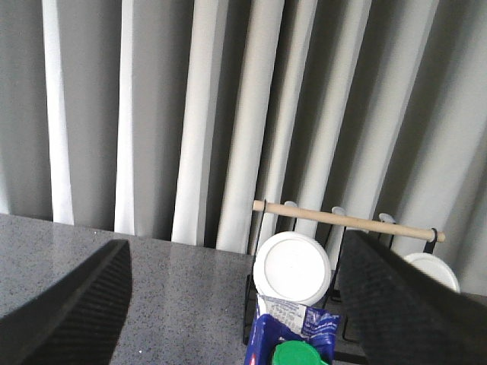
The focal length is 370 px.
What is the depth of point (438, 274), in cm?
42.5
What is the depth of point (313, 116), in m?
0.58
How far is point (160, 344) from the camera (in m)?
0.47
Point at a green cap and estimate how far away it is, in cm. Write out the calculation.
Pixel: (291, 353)
Opposite edges: (274, 352), (317, 352)
Size in the image = 317 − 274 = 43 px
Real size ≈ 2.8 cm
Distance = focal length × real size / size in the image = 370 × 2.8 / 43 = 24.1 cm
